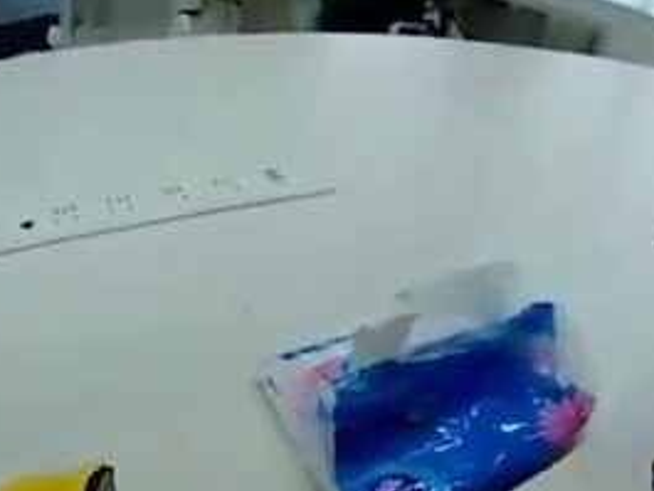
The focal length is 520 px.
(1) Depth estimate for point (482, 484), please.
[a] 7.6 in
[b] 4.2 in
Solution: [a] 7.6 in
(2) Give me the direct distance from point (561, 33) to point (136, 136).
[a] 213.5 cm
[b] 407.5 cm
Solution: [a] 213.5 cm
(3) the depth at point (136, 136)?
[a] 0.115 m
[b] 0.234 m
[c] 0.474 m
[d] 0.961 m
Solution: [c] 0.474 m
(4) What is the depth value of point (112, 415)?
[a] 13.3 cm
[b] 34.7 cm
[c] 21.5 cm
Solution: [c] 21.5 cm
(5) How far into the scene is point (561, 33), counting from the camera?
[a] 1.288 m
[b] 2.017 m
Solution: [b] 2.017 m
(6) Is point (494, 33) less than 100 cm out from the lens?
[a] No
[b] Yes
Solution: [a] No
